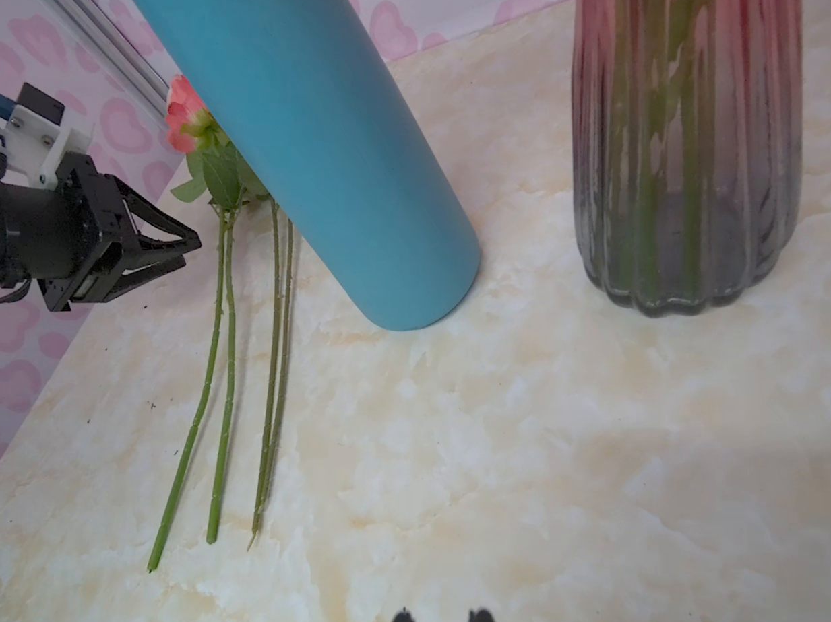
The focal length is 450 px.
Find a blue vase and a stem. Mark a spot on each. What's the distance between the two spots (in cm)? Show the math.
Blue vase: pixel (269, 45), depth ≈ 18.1 cm
Stem: pixel (183, 466), depth ≈ 36.3 cm
Gap across the image ≈ 23.4 cm
Depth gap = 36.3 - 18.1 = 18.2 cm
Distance = √(gap across the image² + depth gap²) = √(23.4² + 18.2²) = 29.6 cm
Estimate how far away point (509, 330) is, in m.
0.291
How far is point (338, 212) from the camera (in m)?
0.239
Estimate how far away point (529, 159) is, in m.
0.354
